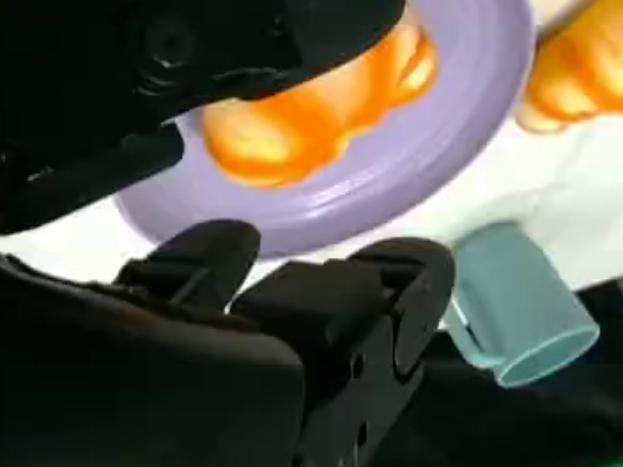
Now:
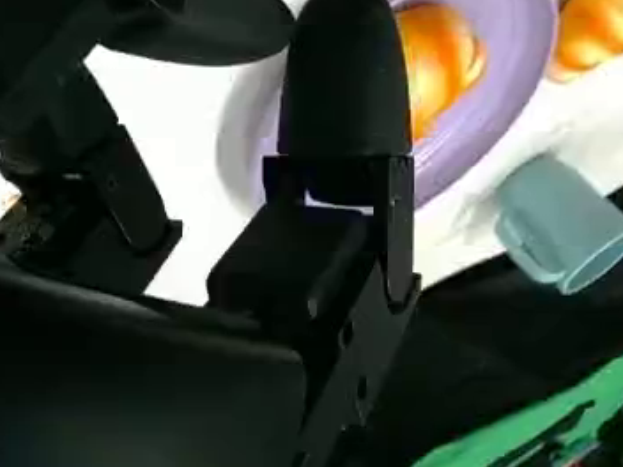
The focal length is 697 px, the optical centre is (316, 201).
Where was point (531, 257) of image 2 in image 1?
[471, 336]
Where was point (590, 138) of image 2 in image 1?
[564, 219]
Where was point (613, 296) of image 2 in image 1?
[569, 407]
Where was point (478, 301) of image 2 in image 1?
[423, 382]
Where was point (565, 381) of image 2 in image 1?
out of view
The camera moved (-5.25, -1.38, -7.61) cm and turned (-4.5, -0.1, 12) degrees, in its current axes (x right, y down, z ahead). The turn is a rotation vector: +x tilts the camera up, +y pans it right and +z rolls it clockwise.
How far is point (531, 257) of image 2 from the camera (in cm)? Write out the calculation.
Same point in image 1: (471, 336)
Lens distortion: small
With the camera's turn undone = (471, 336) rotated by (4.5, 0.1, -12) degrees = (489, 246)
Disparity in x = 489 − 531 = -42 px
Pixels from centre = 489 − 316 = 173 px
Depth = (focal length × move right − pixels from centre × move ahead) / disparity = (697 × (-5.25) − 173 × (-7.61)) / (-42) = (-3659.25 − (-1316.53)) / (-42) = -2342.72 / (-42) = 55.8 cm
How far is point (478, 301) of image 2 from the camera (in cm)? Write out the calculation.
Same point in image 1: (423, 382)
Lens distortion: small
With the camera's turn undone = (423, 382) rotated by (4.5, 0.1, -12) degrees = (452, 299)
Disparity in x = 452 − 478 = -26 px
Pixels from centre = 452 − 316 = 136 px
Depth = (focal length × move right − pixels from centre × move ahead) / disparity = (697 × (-5.25) − 136 × (-7.61)) / (-26) = (-3659.25 − (-1034.96)) / (-26) = -2624.29 / (-26) = 100.9 cm
